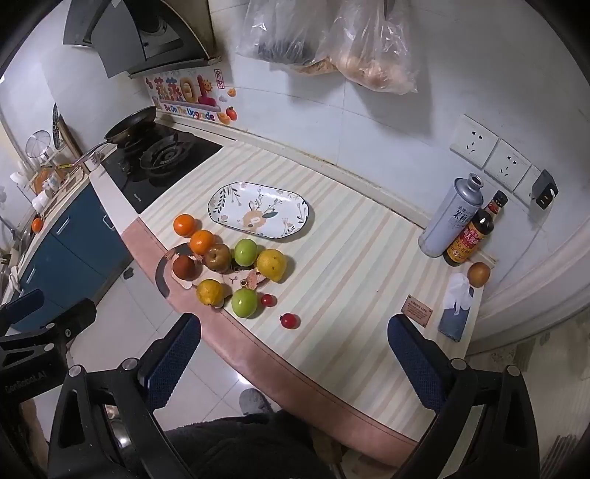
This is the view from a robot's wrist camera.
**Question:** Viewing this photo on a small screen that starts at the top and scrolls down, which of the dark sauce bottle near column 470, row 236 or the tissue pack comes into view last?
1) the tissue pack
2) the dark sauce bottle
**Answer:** 1)

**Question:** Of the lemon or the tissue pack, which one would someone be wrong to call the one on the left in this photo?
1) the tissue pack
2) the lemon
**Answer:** 1)

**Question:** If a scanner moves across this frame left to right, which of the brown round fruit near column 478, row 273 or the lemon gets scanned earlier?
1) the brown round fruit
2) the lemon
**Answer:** 2)

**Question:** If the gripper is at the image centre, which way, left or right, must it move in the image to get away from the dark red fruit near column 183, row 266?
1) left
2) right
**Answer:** 2)

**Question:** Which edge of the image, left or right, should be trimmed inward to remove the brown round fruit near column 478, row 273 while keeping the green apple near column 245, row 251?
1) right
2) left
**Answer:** 1)

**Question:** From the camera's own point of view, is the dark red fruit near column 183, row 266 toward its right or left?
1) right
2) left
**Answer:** 2)

